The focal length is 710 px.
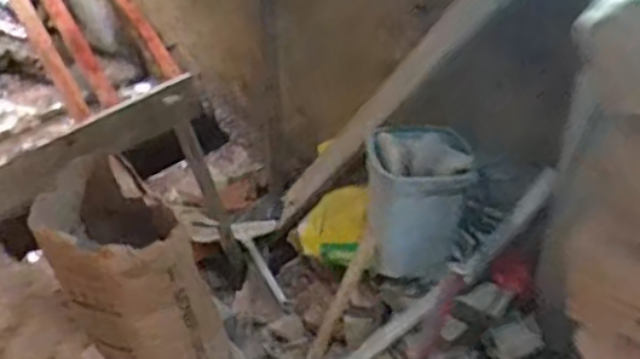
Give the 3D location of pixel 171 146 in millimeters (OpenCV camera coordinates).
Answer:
(-433, -95, 2089)

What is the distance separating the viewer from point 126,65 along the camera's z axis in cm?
265.9

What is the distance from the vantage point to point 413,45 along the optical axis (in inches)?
58.15

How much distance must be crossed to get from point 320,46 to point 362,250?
0.578 meters

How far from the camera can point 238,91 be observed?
216.4 cm

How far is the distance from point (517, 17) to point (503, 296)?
0.513 metres

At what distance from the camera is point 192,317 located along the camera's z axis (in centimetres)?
135.7

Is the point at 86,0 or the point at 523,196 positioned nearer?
the point at 523,196

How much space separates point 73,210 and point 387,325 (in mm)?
661

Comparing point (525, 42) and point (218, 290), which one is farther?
point (218, 290)

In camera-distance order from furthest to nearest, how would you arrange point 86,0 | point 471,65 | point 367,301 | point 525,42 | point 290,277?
point 86,0 > point 290,277 > point 367,301 > point 471,65 > point 525,42

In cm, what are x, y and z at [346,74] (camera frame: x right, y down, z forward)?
(6.4, -25.1, 171.5)

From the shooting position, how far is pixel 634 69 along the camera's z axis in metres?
0.767

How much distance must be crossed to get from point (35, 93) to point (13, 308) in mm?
1067

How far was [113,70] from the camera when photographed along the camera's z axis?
2.692 m

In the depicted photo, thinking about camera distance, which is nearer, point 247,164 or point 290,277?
point 290,277

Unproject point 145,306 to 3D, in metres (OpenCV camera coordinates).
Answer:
(-0.311, 0.227, 1.274)

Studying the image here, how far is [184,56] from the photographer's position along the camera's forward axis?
7.498 ft

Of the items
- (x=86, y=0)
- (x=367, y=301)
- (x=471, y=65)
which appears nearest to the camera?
(x=471, y=65)

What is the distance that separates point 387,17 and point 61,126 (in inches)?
56.37

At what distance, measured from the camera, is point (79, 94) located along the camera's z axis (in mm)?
2314

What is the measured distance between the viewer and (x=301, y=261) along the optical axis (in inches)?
67.32

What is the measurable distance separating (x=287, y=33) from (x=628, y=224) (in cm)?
129.8
